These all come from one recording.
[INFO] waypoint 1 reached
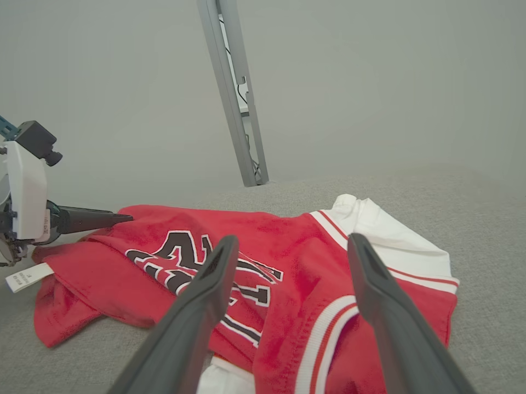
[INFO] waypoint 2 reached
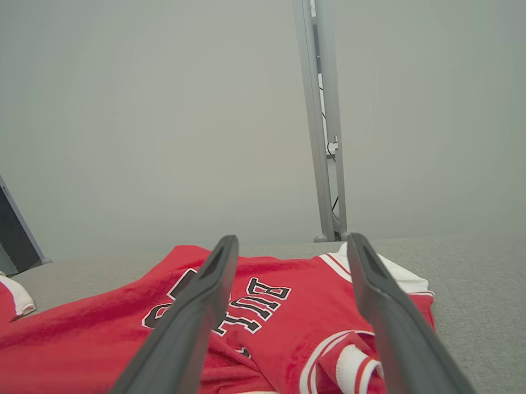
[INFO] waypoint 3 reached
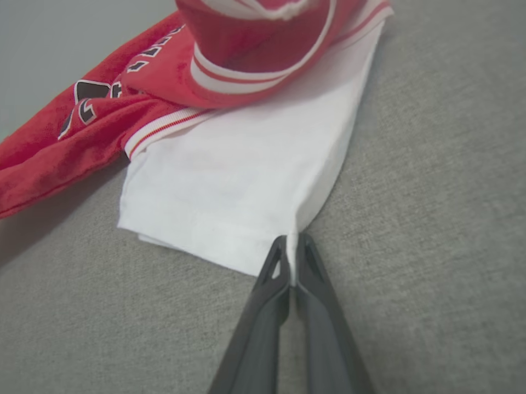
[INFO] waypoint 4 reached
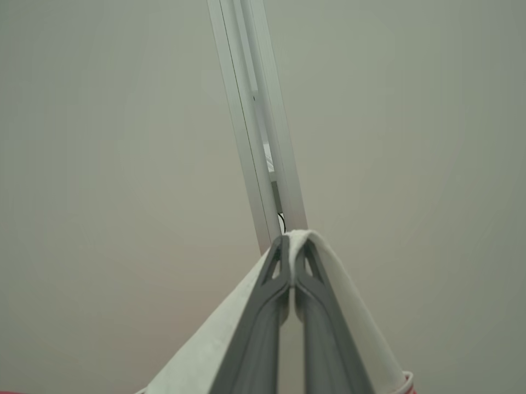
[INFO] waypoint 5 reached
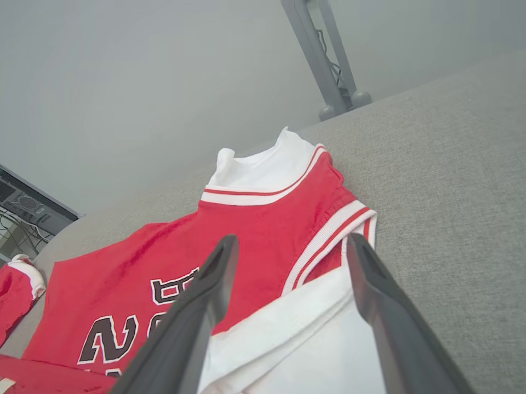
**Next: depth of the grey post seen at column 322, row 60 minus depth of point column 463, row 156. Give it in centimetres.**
34.6 cm

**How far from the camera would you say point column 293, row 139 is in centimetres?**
29.3 cm

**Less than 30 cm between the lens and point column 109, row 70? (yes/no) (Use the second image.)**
no

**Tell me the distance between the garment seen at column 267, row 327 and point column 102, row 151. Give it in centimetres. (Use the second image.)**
74.9 cm

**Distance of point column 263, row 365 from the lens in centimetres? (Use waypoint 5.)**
14.2 cm

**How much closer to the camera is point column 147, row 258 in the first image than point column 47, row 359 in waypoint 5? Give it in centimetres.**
3.7 cm

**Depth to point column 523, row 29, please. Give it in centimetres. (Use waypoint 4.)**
29.8 cm

